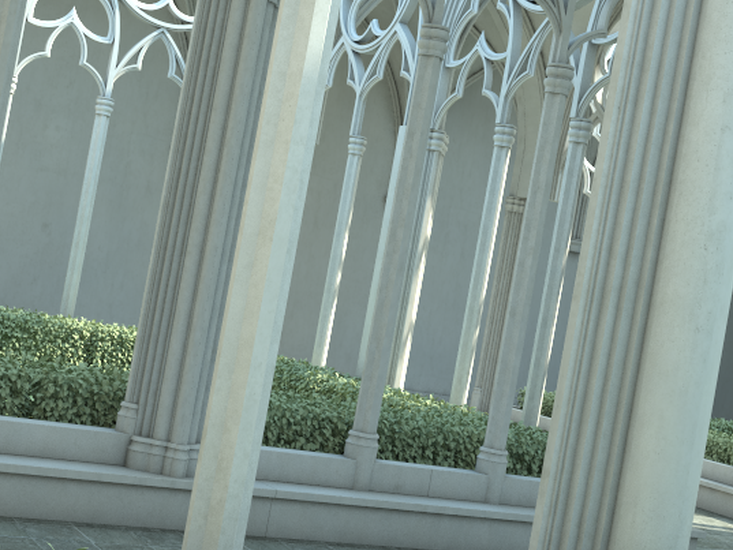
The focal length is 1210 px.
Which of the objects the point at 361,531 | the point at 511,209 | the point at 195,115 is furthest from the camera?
the point at 511,209

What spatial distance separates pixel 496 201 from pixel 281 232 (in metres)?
9.89

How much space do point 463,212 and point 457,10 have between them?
35.0ft

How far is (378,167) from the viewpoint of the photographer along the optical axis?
24123mm

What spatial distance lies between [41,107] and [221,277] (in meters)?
13.2

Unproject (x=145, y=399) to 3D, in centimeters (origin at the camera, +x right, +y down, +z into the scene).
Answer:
(-158, 89, 856)

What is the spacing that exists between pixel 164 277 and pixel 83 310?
1320cm

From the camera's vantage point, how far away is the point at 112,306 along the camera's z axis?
70.6ft

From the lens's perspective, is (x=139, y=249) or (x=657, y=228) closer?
(x=657, y=228)

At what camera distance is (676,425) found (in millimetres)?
4483

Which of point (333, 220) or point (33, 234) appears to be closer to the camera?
point (33, 234)

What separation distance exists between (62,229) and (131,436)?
1312cm

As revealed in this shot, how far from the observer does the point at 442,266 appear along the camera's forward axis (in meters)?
25.0

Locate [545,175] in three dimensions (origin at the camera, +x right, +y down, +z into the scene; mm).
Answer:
(1485, -833, 10234)

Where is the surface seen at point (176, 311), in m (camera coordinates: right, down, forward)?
(-1.35, 0.26, 8.55)

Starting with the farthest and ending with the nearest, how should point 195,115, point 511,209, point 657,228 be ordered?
point 511,209
point 195,115
point 657,228

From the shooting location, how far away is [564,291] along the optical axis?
1050 inches

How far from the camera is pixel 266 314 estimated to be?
3.89m

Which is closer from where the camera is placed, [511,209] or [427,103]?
[427,103]

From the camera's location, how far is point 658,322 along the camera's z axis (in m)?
4.55

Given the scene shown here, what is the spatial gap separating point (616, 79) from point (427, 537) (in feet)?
18.4

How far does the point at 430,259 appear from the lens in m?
24.9

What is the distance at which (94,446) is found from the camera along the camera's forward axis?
27.5 ft
